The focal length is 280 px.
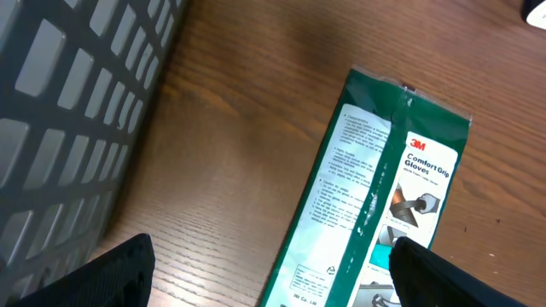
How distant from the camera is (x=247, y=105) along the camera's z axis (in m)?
0.27

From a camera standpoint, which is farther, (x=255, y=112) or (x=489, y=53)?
(x=489, y=53)

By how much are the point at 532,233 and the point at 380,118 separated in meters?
0.20

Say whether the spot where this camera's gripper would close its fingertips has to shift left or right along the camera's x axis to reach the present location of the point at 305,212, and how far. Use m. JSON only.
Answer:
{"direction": "right", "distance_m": 0.029}

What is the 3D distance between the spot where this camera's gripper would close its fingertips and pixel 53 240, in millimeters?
134

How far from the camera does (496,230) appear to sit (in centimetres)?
28.5

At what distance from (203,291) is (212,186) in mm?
96

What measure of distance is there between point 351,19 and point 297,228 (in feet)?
0.73

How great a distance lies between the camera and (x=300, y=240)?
9.92 inches

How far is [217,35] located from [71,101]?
0.18m

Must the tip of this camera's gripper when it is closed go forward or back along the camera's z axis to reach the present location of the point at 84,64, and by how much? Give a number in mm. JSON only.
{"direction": "forward", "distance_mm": 28}

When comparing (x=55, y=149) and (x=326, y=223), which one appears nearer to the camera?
(x=55, y=149)

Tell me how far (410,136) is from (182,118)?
222 millimetres

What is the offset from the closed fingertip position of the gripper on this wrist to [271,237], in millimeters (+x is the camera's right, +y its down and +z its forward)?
(-2, 45, 167)

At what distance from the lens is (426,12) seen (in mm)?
300

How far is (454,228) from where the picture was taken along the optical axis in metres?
0.28

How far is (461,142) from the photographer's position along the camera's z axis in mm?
283

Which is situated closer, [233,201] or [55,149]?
[55,149]

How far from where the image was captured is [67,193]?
15.0cm

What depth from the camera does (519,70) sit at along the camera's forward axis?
0.999 ft

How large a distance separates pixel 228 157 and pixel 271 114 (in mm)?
59

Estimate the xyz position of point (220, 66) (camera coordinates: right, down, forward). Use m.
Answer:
(-0.053, -0.086, 0.271)

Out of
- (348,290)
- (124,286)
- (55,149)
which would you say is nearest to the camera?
(124,286)

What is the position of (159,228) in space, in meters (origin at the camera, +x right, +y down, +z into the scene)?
(-0.106, 0.068, 0.253)

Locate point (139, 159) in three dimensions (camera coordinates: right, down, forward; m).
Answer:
(-0.126, 0.006, 0.256)

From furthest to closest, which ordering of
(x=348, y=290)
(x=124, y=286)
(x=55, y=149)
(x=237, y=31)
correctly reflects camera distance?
(x=237, y=31) > (x=348, y=290) > (x=55, y=149) > (x=124, y=286)

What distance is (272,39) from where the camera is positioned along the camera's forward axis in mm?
279
